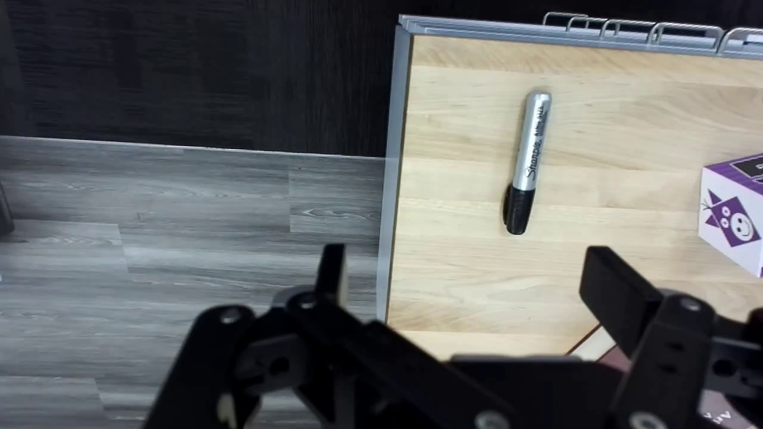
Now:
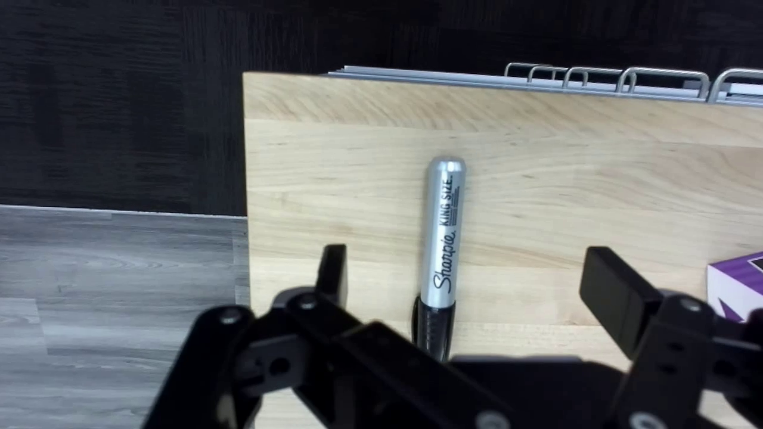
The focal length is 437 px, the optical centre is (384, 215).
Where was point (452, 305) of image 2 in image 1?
[533, 189]
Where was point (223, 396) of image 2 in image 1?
on the gripper
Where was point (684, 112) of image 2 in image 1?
[696, 62]
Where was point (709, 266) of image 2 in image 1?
[703, 167]
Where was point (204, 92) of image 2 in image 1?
[265, 37]
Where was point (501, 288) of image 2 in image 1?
[563, 181]
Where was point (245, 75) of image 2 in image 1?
[416, 37]
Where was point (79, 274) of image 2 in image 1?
[155, 203]
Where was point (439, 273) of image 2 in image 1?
[528, 167]
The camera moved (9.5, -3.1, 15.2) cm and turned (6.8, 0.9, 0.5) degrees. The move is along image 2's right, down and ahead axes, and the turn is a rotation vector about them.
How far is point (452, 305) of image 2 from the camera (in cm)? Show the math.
In image 1: (533, 189)
Lens distortion: small
Corrected for the turn = (533, 189) rotated by (-6.8, -0.9, -0.5) degrees = (525, 240)
Disparity in x = 525 − 452 = 73 px
Pixels from centre = 525 − 384 = 141 px
Depth = (focal length × move right − pixels from centre × move ahead) / disparity = (437 × 9.5 − 141 × 15.2) / 73 = (4151.5 − 2143.2) / 73 = 2008.3 / 73 = 27.5 cm
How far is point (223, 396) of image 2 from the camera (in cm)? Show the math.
In image 1: it moves with the camera, so can't triangulate
Estimated depth ≈ 8.2 cm
